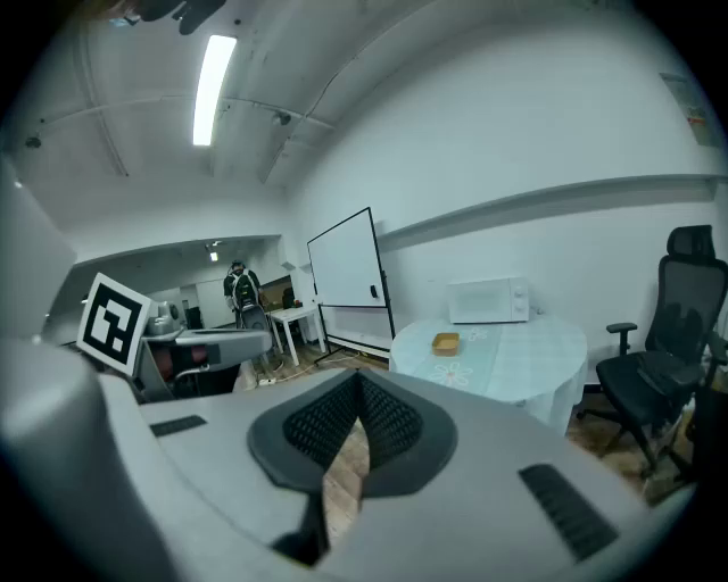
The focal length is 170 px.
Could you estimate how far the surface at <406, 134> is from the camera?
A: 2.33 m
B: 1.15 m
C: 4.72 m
B: 1.15 m
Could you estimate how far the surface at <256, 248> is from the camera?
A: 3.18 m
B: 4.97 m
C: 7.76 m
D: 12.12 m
B: 4.97 m
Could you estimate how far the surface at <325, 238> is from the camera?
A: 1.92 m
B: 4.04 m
A: 1.92 m
